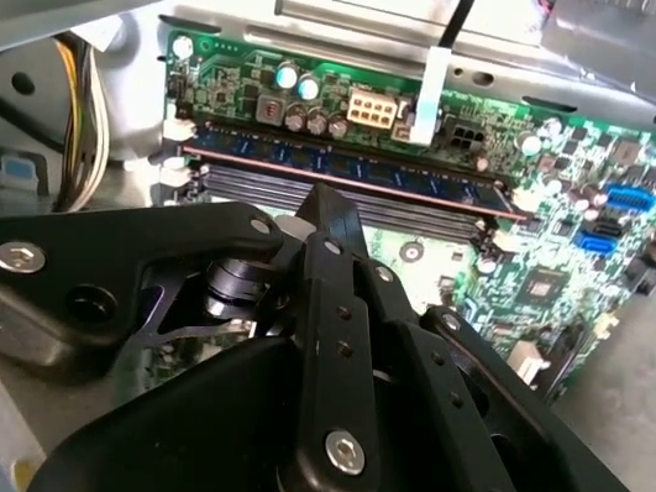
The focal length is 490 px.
Can you see whether the spot at pixel x=528, y=108 or the spot at pixel x=213, y=293 is farther from the camera?
Answer: the spot at pixel x=528, y=108
Camera-to-spot at pixel x=57, y=80 range?
Answer: around 8.1 in
distance from the spot at pixel x=589, y=329 to the spot at pixel x=528, y=108?
Answer: around 5.3 in
